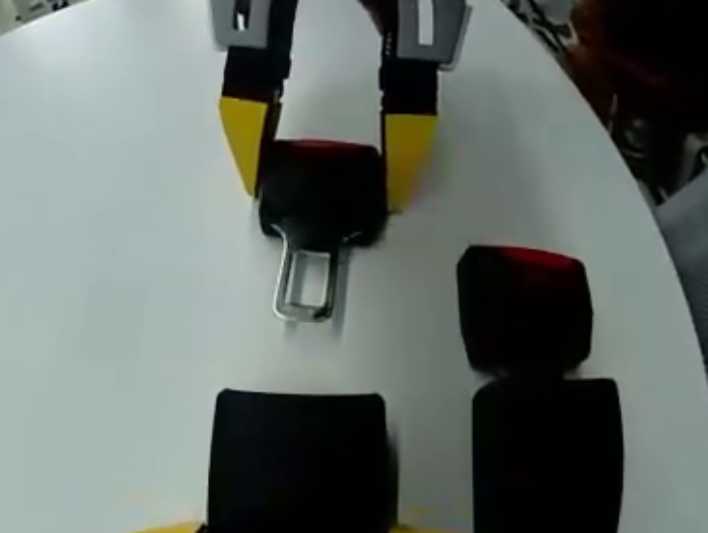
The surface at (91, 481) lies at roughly 11 centimeters from the camera.
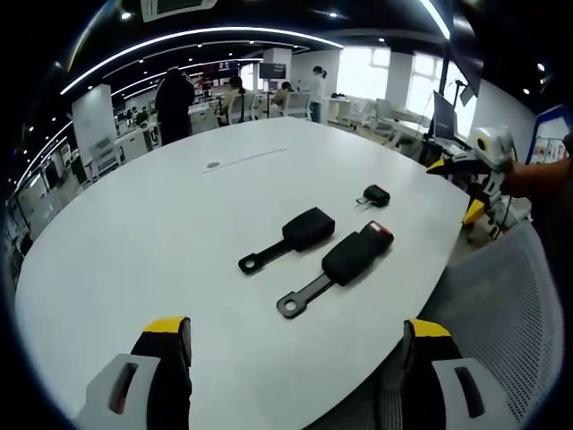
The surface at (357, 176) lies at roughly 47 centimeters from the camera.
